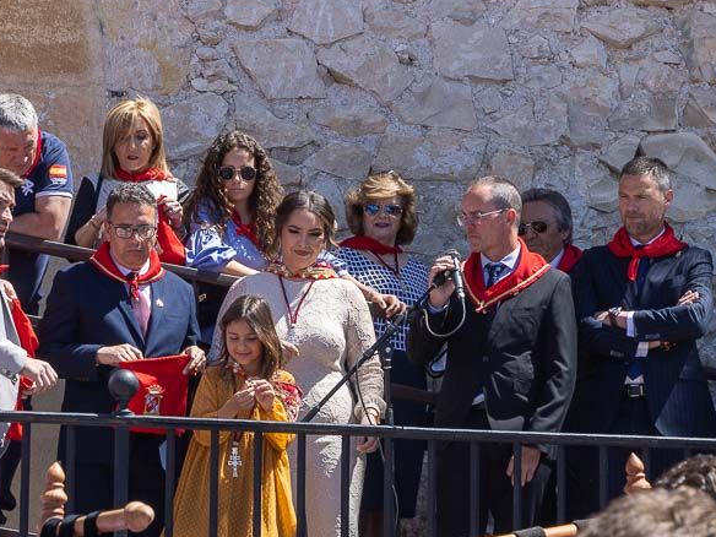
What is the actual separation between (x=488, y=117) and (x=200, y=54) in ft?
4.23

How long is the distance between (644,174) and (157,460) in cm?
290

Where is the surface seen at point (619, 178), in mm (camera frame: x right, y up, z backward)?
(1090, 375, -15821)

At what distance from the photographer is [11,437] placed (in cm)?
1270

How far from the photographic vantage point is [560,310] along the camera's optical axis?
13433 mm

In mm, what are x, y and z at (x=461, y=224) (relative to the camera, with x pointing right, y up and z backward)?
(434, 182, -15921)

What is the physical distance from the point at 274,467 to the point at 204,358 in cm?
90

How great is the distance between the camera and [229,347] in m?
12.4

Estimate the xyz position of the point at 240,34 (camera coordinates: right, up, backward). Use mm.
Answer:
(-497, 992, -16118)

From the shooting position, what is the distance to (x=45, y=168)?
14.0 m

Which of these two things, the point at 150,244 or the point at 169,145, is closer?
the point at 150,244

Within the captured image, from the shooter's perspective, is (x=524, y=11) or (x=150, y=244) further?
(x=524, y=11)

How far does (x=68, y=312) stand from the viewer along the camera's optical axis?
12.9 m

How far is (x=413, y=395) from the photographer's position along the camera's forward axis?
46.1ft

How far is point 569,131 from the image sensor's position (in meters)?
16.4

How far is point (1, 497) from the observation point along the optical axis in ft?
42.3

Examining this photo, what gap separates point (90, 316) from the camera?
1290 cm

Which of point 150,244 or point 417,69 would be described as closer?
point 150,244

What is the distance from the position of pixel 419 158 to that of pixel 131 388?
5854 mm

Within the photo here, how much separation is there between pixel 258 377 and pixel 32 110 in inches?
71.9

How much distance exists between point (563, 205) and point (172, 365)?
3056mm
